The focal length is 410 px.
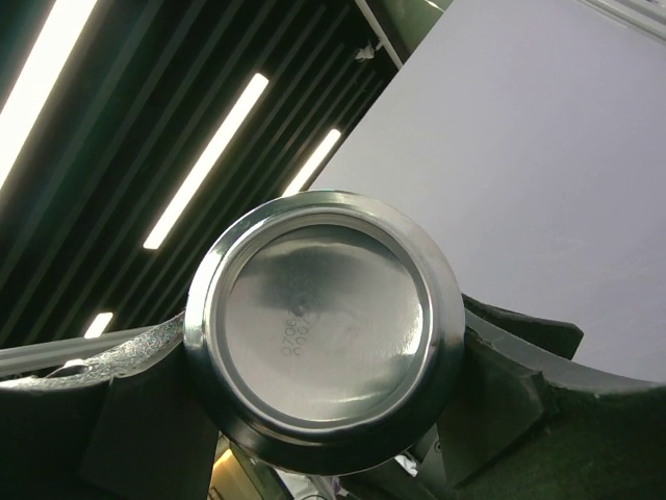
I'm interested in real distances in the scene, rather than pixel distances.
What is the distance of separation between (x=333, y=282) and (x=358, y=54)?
10.048 ft

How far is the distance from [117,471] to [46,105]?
197.6cm

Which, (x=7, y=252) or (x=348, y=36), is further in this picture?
(x=348, y=36)

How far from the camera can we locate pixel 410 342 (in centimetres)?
9.3

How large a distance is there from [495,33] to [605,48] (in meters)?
0.181

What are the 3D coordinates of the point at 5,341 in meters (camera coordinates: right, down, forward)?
(-1.896, 0.520, 2.329)

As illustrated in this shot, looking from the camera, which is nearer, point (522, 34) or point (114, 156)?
point (522, 34)

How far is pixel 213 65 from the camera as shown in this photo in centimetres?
214.4

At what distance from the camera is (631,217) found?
64.0 cm

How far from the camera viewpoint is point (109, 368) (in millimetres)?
75

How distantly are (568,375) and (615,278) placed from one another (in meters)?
0.710

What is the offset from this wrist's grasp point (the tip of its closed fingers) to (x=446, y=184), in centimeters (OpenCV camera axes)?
(21.9, -14.3, 62.3)

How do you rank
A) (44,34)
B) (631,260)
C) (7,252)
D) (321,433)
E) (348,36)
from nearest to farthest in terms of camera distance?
(321,433) → (631,260) → (44,34) → (7,252) → (348,36)

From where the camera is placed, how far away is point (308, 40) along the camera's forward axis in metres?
2.527

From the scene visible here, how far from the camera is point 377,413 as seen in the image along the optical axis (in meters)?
0.086

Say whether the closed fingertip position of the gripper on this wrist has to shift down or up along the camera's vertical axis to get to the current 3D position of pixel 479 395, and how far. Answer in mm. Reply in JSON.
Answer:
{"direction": "down", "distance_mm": 17}

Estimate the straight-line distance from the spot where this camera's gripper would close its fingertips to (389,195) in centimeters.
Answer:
69.6

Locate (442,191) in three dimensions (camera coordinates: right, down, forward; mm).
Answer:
(210, -115, 776)

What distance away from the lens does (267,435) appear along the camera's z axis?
0.086 meters

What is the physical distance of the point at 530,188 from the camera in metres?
0.708

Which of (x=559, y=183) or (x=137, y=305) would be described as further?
(x=137, y=305)

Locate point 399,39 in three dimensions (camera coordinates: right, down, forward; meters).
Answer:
(0.479, -1.532, 2.916)

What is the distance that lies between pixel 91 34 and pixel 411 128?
4.680ft

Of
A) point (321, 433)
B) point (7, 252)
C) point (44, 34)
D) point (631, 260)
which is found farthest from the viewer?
point (7, 252)

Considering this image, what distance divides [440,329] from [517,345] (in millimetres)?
17

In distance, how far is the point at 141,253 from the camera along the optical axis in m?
2.593

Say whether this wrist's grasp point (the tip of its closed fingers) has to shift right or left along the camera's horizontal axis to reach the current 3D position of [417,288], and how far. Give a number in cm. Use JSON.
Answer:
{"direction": "right", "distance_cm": 2.2}
